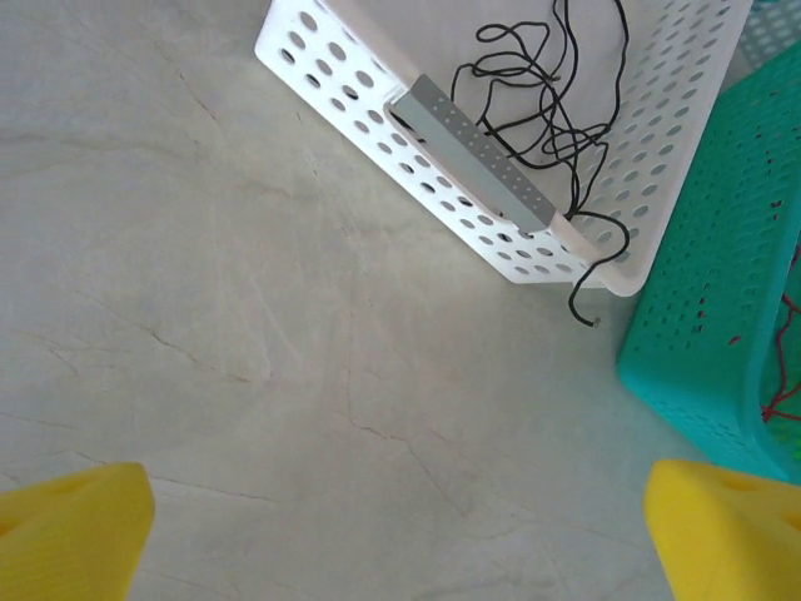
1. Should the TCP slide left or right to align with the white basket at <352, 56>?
left
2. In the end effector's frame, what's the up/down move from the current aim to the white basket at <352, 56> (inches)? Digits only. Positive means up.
2.9
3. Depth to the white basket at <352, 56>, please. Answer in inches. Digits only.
7.1
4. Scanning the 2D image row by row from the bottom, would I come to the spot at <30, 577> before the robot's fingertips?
yes
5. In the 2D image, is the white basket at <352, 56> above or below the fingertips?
above
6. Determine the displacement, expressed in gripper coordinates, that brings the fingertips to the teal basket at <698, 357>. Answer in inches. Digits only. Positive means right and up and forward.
[6.9, -3.1, 6.6]
